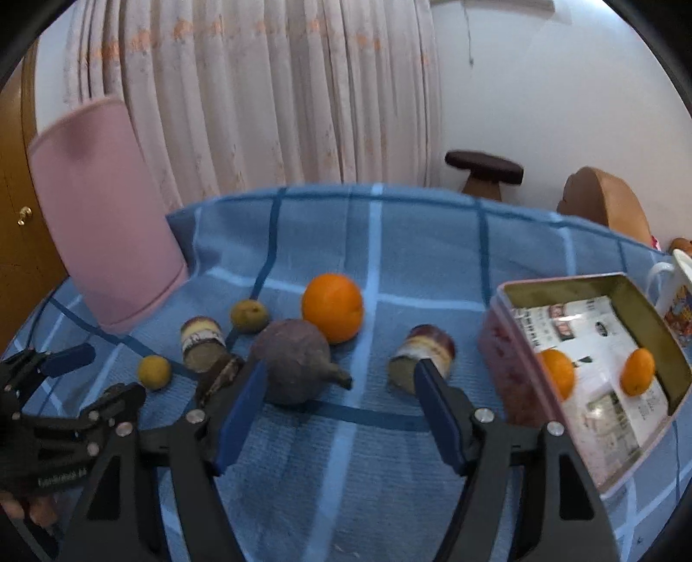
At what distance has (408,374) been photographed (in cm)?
14.2

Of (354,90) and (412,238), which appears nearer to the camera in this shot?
(412,238)

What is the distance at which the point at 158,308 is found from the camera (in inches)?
8.69

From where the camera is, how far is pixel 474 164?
149.1 cm

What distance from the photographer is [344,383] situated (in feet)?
0.437

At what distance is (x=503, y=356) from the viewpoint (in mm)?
136

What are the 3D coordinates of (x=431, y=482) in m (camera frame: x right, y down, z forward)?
(0.049, 0.096, 0.105)

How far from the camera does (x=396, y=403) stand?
0.146 meters

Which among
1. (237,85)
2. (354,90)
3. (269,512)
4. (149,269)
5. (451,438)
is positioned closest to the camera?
(451,438)

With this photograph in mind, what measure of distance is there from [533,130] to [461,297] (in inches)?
92.53

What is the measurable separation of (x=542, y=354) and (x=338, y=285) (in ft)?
0.464

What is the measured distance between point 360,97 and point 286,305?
4.864 ft

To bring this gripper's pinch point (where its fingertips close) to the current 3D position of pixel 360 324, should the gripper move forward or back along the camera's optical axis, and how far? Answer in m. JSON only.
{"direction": "forward", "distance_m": 0.053}

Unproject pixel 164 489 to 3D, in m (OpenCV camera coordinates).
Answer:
(-0.102, 0.115, 0.099)

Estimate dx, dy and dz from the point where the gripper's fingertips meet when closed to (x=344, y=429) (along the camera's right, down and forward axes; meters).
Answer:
(0.003, 0.038, 0.006)

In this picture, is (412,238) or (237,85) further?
(237,85)

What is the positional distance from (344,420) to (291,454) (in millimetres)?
36

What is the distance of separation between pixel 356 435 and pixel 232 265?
19.8 cm

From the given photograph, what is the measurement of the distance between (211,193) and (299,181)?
471mm

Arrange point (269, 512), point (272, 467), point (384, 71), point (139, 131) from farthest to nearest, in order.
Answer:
1. point (384, 71)
2. point (139, 131)
3. point (272, 467)
4. point (269, 512)

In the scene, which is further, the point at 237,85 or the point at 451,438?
the point at 237,85

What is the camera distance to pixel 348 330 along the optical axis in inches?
6.79

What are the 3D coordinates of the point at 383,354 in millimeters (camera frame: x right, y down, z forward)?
(31, 40, 174)

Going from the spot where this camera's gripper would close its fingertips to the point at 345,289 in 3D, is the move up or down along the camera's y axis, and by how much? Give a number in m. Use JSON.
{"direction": "up", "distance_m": 0.040}

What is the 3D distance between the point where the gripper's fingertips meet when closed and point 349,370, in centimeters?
4.0

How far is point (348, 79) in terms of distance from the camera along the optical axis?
1052 millimetres

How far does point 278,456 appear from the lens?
12.4cm
